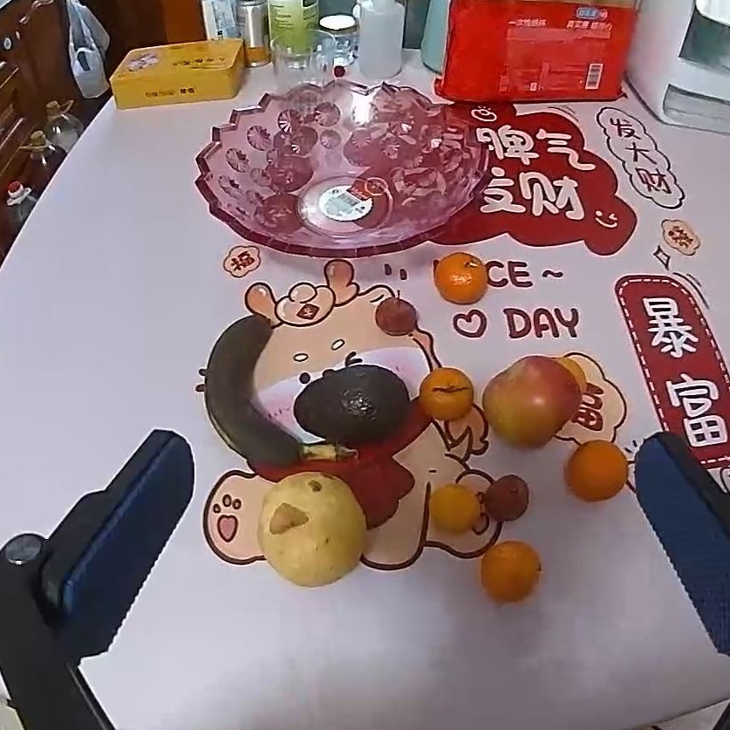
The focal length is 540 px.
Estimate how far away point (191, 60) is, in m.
0.650
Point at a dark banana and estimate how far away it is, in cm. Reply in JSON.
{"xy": [235, 392], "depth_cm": 36.8}
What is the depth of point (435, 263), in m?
0.501
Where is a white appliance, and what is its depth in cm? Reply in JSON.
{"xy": [719, 44], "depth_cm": 61.0}
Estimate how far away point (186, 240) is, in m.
0.499
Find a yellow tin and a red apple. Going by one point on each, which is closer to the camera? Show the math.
Yellow tin: at (178, 71), depth ≈ 63.2 cm
Red apple: at (531, 401), depth ≈ 35.4 cm
Comparison: 35.4 < 63.2
Closer: red apple
